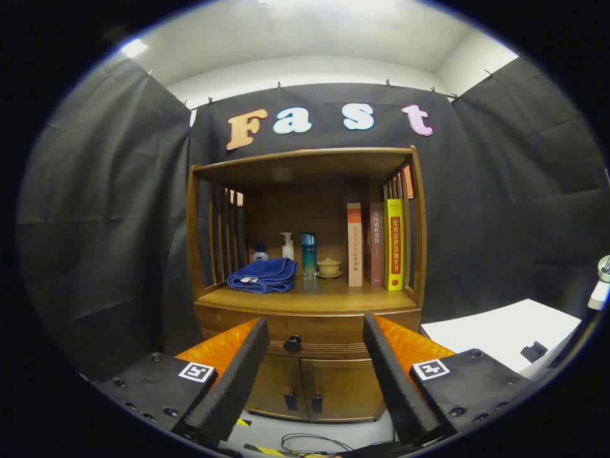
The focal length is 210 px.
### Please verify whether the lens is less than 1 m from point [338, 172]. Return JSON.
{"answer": true}

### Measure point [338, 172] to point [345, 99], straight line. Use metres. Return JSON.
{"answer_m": 1.079}

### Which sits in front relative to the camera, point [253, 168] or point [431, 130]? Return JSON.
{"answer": "point [253, 168]"}

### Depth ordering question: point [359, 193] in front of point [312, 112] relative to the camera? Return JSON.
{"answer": true}

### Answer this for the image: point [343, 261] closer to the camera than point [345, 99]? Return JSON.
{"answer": true}

